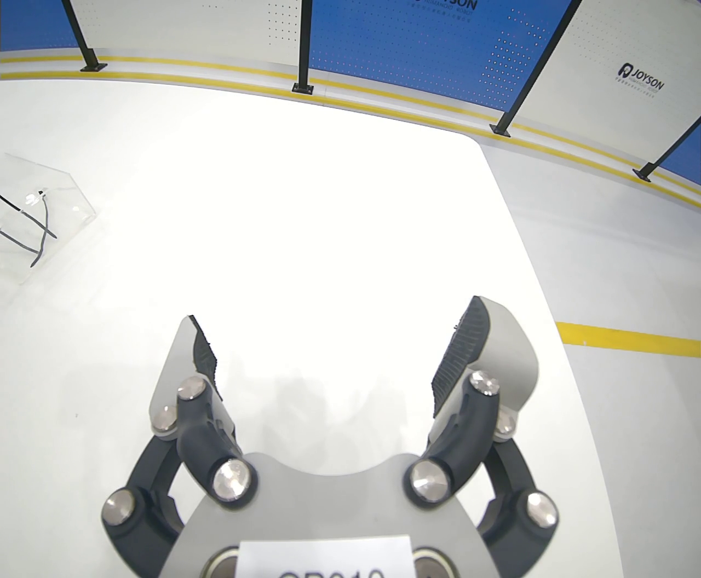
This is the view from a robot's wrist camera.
Can you see whether the surface at (189, 419) or the surface at (590, 444) is farther from the camera?
a: the surface at (189, 419) b: the surface at (590, 444)
b
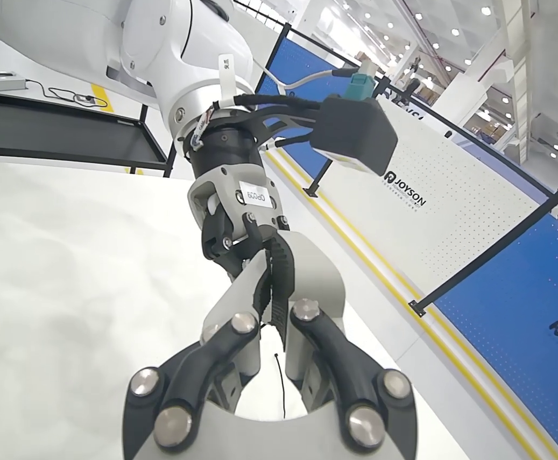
Can you see whether the surface at (248, 132) or the surface at (13, 181) is farther from the camera?
a: the surface at (248, 132) b: the surface at (13, 181)
b
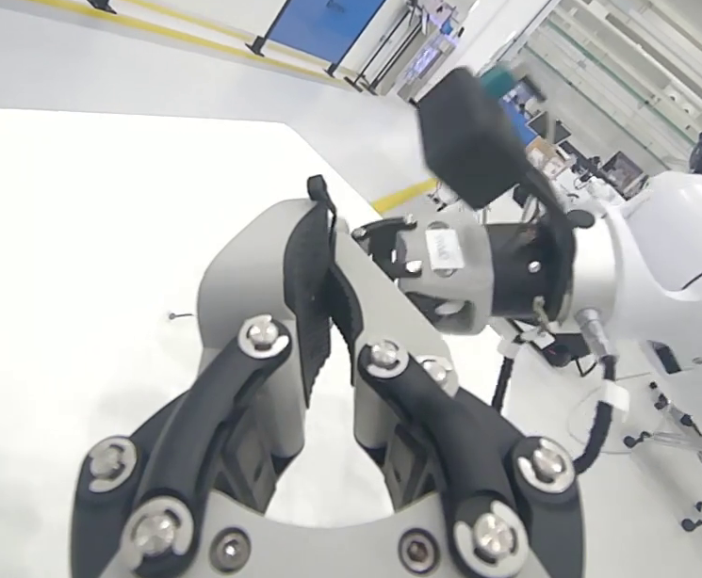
Can you see whether the surface at (185, 355) or the surface at (543, 278) is farther from the camera?
a: the surface at (185, 355) b: the surface at (543, 278)
a
